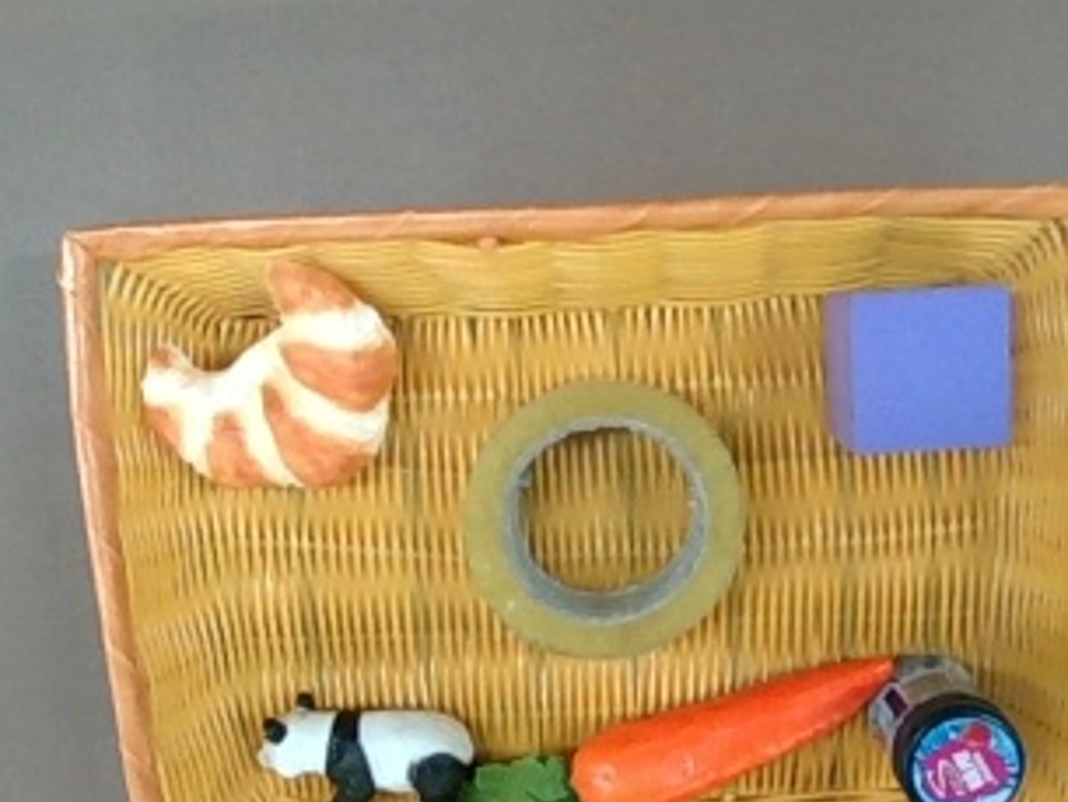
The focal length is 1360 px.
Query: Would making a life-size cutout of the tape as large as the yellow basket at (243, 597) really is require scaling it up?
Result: yes
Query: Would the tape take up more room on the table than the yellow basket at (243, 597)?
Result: no
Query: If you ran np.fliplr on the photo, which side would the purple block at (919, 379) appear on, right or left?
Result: left
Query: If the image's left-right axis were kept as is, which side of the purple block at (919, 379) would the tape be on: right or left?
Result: left
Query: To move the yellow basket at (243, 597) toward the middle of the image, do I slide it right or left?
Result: right
